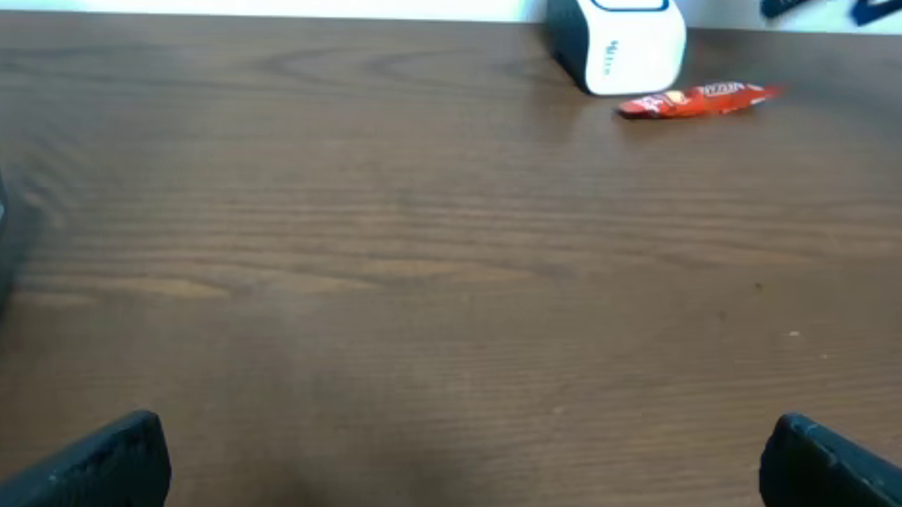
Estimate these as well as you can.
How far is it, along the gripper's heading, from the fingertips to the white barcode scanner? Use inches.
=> Approx. 16.9 in
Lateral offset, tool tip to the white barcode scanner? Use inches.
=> 4.7 in right
